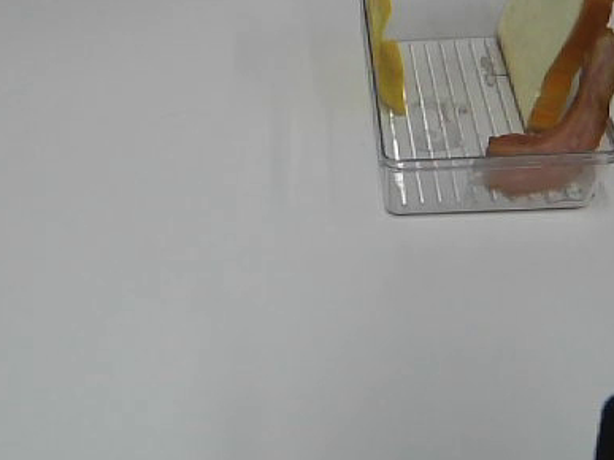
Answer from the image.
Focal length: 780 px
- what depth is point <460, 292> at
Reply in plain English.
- Judging by eye, point <460, 292> is 43.8 cm from the camera.
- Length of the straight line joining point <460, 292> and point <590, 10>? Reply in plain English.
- Measured point to point, point <460, 292> and point <590, 10> are 17.5 cm apart.
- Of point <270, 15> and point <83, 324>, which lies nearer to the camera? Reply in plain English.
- In this photo, of point <270, 15> and point <83, 324>, the one closer to the camera is point <83, 324>.
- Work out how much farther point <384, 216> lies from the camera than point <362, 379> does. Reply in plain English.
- How much farther point <384, 216> is than point <362, 379> from the camera: 7.6 cm.
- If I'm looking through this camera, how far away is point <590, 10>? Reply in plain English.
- The range from the camera to point <590, 10> is 45.3 cm.
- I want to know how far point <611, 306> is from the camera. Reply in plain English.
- The z-distance from the camera to point <611, 306> is 43.0 cm.
